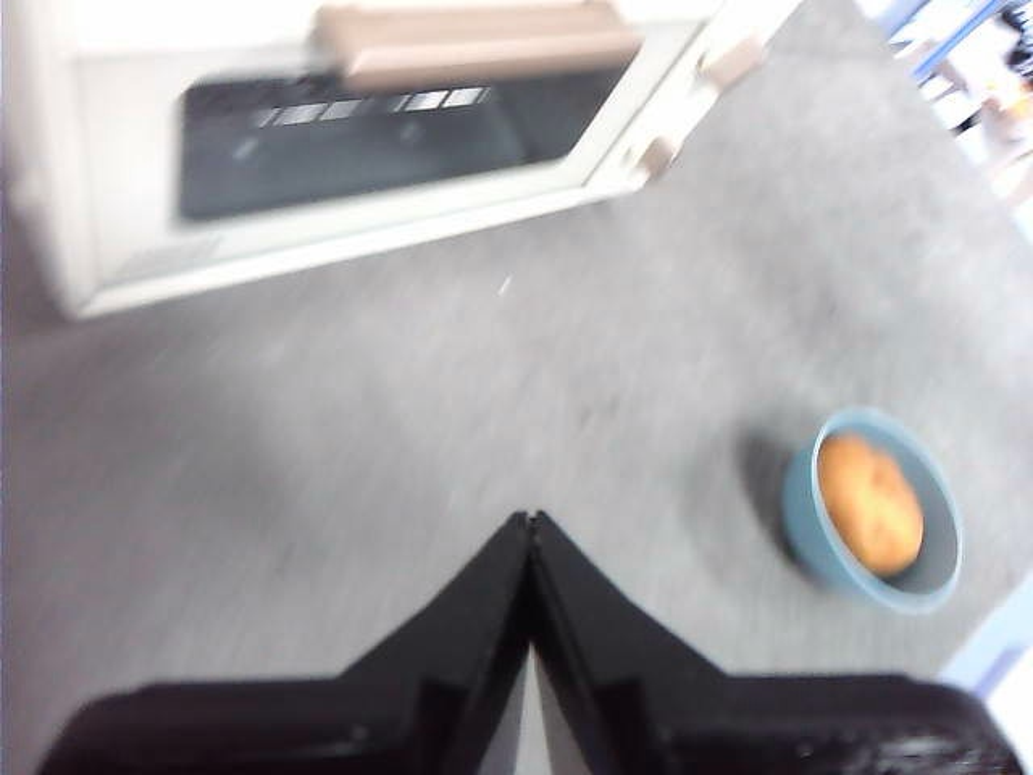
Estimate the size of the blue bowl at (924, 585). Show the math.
Physical size ≈ 12.1 cm
Opposite edges: (802, 451), (954, 586)
Size in the image = √((954 - 802)² + (586 - 451)²) = 203 px
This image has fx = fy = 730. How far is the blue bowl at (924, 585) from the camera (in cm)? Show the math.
Depth = focal length × physical size / size in the image = 730 × 12.1 / 203 = 43.5 cm
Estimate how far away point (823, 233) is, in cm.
64.5
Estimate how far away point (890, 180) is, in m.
0.728
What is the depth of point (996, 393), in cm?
65.3
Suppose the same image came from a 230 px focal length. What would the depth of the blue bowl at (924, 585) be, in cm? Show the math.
Depth = focal length × physical size / size in the image = 230 × 12.1 / 203 = 13.7 cm
